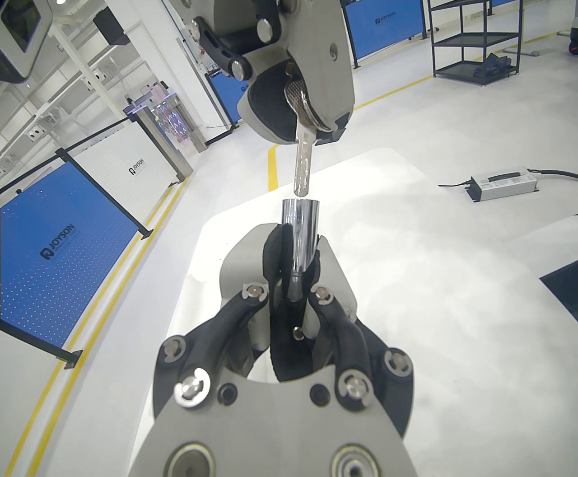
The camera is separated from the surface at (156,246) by eight feet.
